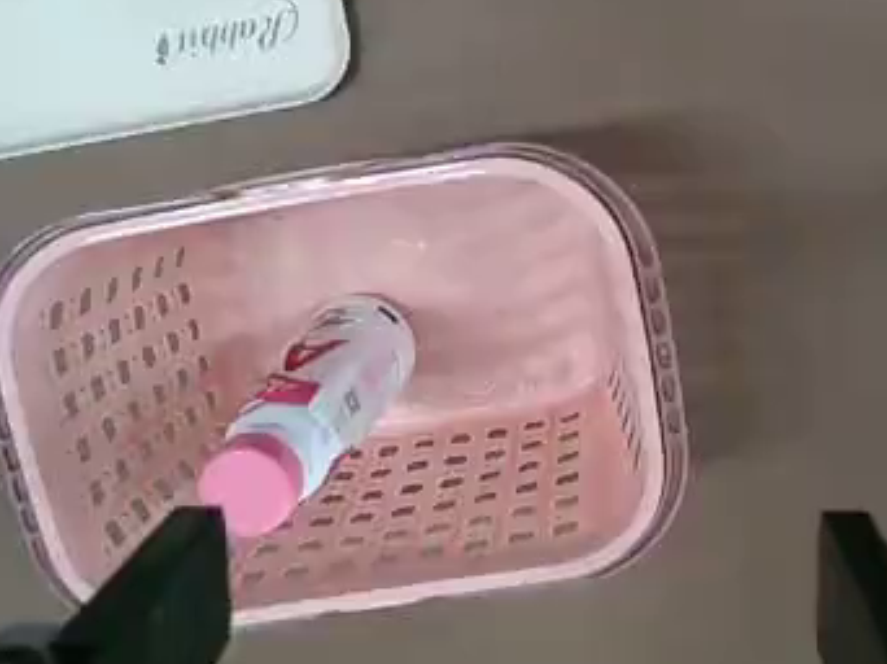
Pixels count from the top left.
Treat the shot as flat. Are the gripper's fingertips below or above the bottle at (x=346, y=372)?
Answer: The gripper's fingertips appear below the bottle at (x=346, y=372) in the shot.
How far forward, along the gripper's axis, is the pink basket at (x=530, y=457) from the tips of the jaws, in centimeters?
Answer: In the pointing direction, the distance still to close between the jaws and the pink basket at (x=530, y=457) is 38.0 cm.
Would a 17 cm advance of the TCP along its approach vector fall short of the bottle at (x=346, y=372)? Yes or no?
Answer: yes
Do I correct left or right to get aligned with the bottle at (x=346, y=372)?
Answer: Horizontally, the bottle at (x=346, y=372) is offset from the gripper to the left.
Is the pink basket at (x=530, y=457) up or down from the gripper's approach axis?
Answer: For pointing at the pink basket at (x=530, y=457), the required vertical shift in the end effector's frame is down.
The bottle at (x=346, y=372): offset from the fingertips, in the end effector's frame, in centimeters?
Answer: The TCP reaches the bottle at (x=346, y=372) after a tool-frame translation of 11.3 cm left, 7.6 cm down and 32.6 cm forward.
